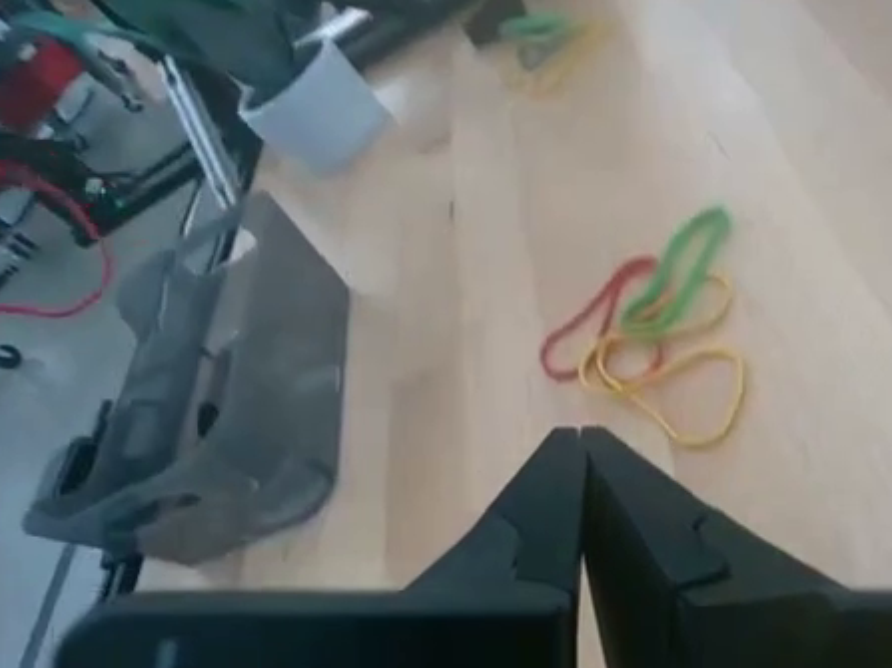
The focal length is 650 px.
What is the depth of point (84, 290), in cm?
350.4
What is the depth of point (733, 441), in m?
0.24
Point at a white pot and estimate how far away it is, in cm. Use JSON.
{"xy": [320, 122], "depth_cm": 51.6}
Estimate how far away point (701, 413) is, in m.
0.26
